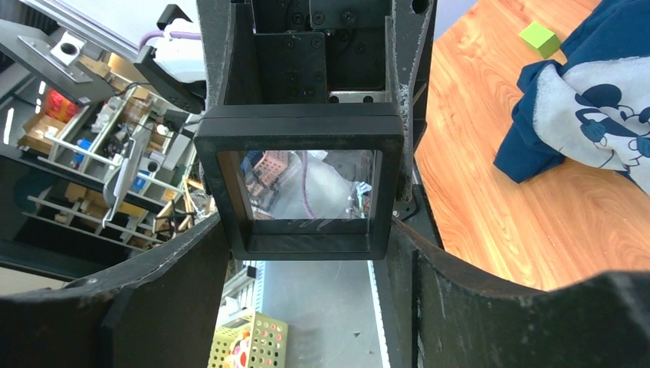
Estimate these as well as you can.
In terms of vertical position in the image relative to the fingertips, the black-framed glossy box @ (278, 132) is further up.
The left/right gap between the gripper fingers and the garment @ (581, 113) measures 9.5 inches right.
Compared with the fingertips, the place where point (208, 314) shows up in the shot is lower.
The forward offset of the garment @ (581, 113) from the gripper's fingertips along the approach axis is 6.2 inches.
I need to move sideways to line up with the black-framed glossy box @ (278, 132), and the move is 0.3 inches left.
